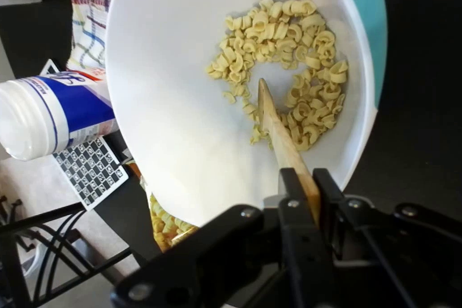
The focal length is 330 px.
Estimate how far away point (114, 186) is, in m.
0.72
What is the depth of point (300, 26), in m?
0.36
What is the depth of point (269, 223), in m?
0.12
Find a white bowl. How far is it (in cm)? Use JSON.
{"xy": [209, 173], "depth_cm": 41.9}
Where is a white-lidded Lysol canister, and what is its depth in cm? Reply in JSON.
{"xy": [49, 110], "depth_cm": 42.2}
